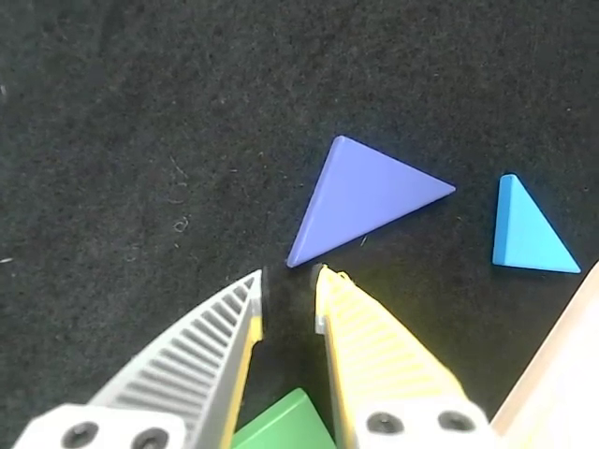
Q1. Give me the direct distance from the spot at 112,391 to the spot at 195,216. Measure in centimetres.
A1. 7.1

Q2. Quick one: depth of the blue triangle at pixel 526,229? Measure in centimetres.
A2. 15.9

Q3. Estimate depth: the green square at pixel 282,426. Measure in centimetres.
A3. 14.0

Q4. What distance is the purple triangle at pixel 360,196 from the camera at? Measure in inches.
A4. 5.8

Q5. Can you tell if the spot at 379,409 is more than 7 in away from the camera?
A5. no

